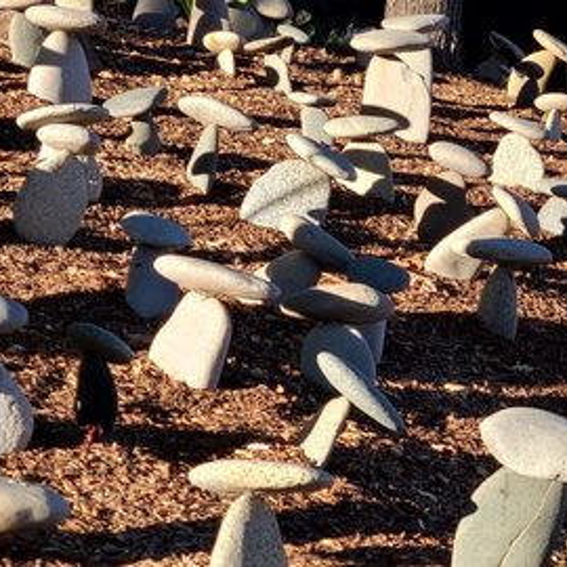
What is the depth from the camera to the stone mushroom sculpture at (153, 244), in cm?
675.8
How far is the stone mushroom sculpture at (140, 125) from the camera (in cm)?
848.0
